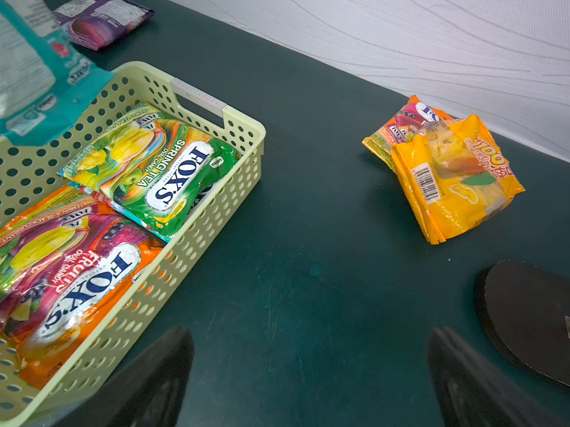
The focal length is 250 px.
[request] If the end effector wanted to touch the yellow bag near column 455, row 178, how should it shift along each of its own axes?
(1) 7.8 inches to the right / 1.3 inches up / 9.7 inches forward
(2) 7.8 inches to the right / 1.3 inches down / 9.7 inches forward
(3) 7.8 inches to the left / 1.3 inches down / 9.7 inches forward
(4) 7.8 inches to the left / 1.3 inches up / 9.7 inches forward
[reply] (2) 7.8 inches to the right / 1.3 inches down / 9.7 inches forward
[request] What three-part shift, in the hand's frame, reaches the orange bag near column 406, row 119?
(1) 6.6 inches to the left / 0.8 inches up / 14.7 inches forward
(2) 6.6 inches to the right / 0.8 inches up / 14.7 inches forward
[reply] (2) 6.6 inches to the right / 0.8 inches up / 14.7 inches forward
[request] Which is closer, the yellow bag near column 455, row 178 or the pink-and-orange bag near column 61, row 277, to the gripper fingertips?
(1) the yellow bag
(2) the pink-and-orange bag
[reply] (2) the pink-and-orange bag
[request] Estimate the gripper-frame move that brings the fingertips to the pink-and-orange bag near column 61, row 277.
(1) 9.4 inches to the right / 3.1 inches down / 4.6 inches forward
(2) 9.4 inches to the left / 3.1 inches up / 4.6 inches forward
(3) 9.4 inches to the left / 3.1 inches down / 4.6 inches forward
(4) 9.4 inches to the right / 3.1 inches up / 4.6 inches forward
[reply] (3) 9.4 inches to the left / 3.1 inches down / 4.6 inches forward
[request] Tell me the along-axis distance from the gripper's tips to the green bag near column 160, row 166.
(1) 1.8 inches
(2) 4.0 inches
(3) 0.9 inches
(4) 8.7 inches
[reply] (4) 8.7 inches
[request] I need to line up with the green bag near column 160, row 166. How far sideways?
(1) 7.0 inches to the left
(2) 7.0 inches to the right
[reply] (1) 7.0 inches to the left
